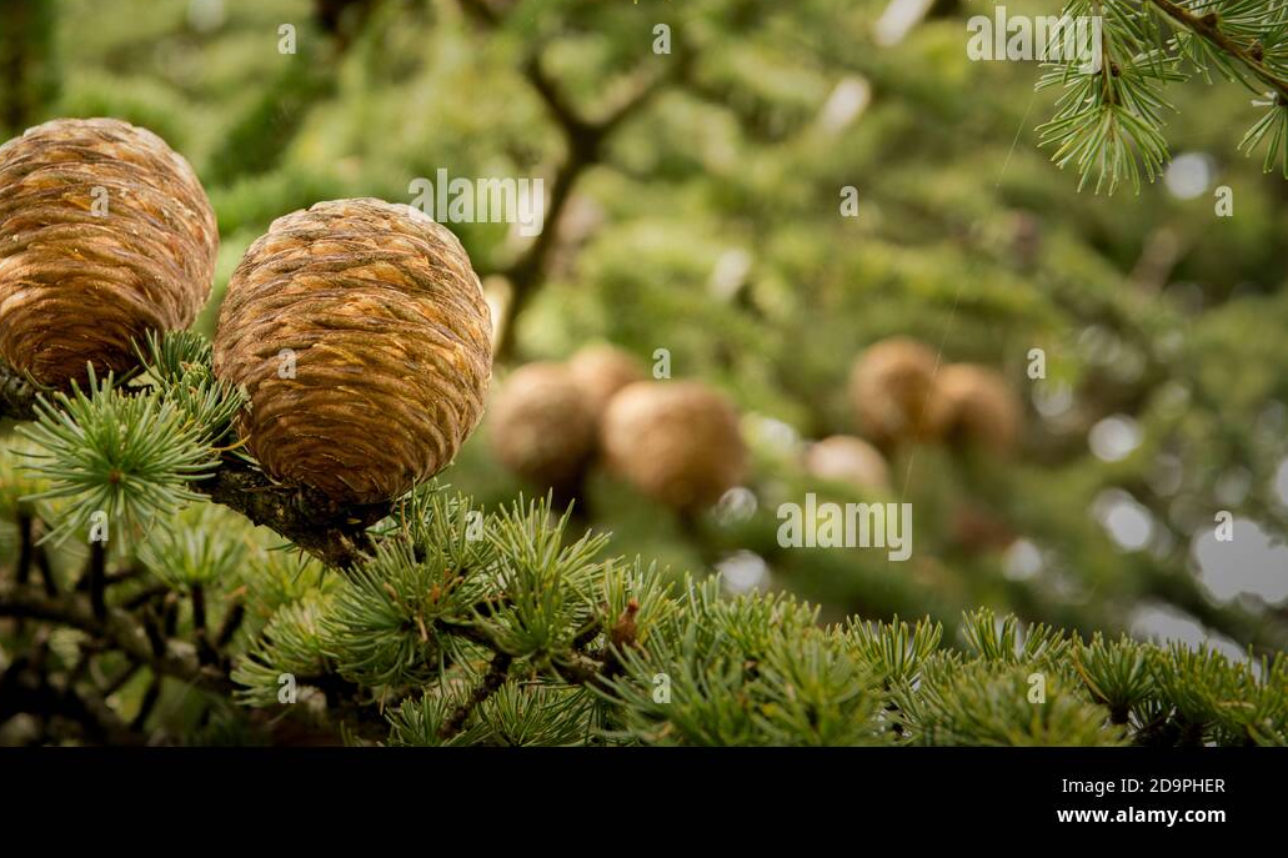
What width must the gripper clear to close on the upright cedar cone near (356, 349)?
Close to 66mm.
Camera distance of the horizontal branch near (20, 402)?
405mm or so.
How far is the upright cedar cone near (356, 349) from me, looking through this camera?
It's 387mm away.
